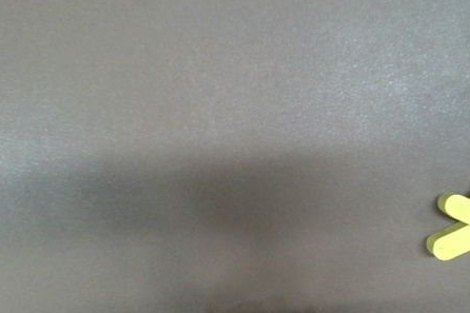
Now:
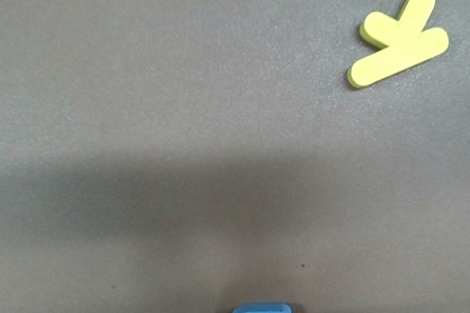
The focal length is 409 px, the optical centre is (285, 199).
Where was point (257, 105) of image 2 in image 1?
[340, 273]
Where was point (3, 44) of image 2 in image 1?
[107, 224]
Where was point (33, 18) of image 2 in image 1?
[133, 201]
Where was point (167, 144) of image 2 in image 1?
[255, 309]
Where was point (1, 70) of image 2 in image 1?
[105, 246]
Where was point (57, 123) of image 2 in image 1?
[154, 291]
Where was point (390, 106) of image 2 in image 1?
[467, 270]
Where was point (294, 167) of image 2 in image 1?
out of view
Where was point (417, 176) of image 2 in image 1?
out of view
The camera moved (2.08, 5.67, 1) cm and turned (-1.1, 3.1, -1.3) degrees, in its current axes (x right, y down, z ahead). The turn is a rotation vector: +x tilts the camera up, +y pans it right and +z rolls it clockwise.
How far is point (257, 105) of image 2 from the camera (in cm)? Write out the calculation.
In image 1: (340, 273)
Lens distortion: small
Corrected for the turn = (340, 273) rotated by (1.1, -3.1, 1.3) degrees = (316, 265)
Parallax in y = 265 - 105 = 160 px
Pixels from centre = 265 - 199 = 66 px
Depth = (focal length * move down - pixels from centre * move ahead) / parallax = (409 * 5.67 - 66 * 1) / 160 = (2319.03 - 66) / 160 = 2253.03 / 160 = 14.1 cm
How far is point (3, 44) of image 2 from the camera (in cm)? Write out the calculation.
In image 1: (107, 224)
Lens distortion: small
Corrected for the turn = (107, 224) rotated by (1.1, -3.1, 1.3) degrees = (80, 212)
Parallax in y = 212 - 44 = 168 px
Pixels from centre = 212 - 199 = 13 px
Depth = (focal length * move down - pixels from centre * move ahead) / parallax = (409 * 5.67 - 13 * 1) / 168 = (2319.03 - 13) / 168 = 2306.03 / 168 = 13.7 cm
